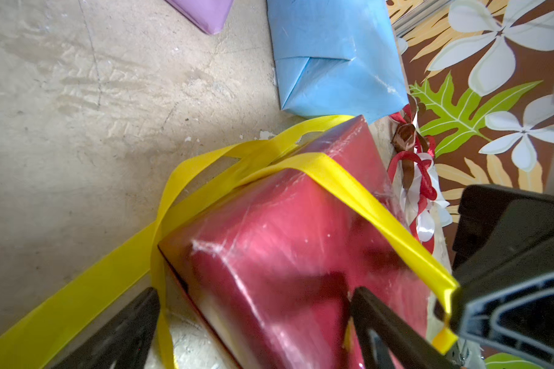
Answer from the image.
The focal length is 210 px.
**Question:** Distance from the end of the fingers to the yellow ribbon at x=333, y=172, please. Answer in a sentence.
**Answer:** Measured at the fingertips, my distance to the yellow ribbon at x=333, y=172 is 6.4 centimeters.

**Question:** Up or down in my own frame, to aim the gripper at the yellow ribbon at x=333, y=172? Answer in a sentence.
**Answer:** To aim directly at the yellow ribbon at x=333, y=172, the end effector must shift, in its own frame, up.

